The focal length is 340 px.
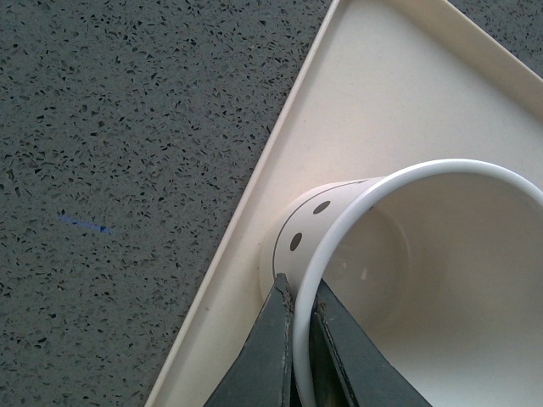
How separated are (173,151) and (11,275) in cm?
8.6

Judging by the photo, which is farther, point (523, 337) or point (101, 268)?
point (101, 268)

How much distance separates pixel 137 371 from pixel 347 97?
17.5 centimetres

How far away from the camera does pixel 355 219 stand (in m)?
0.082

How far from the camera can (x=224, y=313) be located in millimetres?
168

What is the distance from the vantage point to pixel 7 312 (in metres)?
0.140

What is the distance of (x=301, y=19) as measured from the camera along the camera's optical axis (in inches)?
6.85

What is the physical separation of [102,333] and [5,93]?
0.361 feet

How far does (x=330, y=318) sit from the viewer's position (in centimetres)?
7.7

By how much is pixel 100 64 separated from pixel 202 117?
49 mm

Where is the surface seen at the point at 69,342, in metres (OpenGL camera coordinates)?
(-0.090, -0.060, -0.149)

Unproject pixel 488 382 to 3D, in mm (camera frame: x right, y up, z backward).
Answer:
(79, -64, -122)

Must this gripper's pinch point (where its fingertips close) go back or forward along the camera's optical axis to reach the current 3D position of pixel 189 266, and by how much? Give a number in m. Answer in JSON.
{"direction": "forward", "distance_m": 0.064}

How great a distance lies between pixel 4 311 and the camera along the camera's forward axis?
5.52 inches

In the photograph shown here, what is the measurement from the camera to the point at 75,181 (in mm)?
146

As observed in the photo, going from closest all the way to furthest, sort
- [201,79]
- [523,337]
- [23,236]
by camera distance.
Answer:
[523,337]
[23,236]
[201,79]

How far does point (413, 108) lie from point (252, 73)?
9.7 cm

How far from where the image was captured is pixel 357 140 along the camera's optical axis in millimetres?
186

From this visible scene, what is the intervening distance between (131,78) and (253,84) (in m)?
0.057

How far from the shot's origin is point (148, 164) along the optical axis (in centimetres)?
15.6

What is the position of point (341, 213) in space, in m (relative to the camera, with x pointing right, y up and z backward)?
(0.017, -0.001, -0.082)

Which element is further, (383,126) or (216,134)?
(383,126)

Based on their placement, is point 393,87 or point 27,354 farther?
point 393,87

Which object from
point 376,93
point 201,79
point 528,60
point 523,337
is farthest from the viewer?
point 528,60

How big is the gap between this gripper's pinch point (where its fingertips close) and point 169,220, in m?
0.084

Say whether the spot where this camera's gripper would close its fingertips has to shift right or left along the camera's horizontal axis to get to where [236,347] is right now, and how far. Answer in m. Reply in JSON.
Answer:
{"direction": "left", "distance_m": 0.026}

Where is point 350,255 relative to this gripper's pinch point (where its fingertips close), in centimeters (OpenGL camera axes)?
(3.4, -0.3, -7.7)
